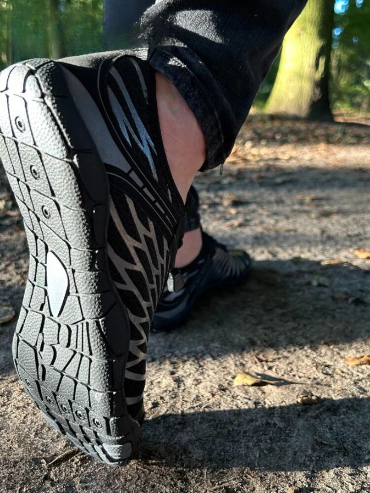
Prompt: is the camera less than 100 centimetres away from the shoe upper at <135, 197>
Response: yes

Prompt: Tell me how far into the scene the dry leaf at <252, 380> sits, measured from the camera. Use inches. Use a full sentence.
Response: Seen from the camera, the dry leaf at <252, 380> lies at a depth of 26.6 inches.

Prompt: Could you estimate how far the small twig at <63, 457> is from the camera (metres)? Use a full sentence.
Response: The range from the camera to the small twig at <63, 457> is 0.581 metres.

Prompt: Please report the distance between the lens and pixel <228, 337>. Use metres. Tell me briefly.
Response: The camera is separated from pixel <228, 337> by 0.760 metres.

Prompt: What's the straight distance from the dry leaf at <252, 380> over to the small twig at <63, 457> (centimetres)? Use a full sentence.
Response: The vector from the dry leaf at <252, 380> to the small twig at <63, 457> has a length of 17.1 centimetres.

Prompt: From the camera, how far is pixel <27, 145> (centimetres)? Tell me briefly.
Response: The z-distance from the camera to pixel <27, 145> is 51.1 centimetres.

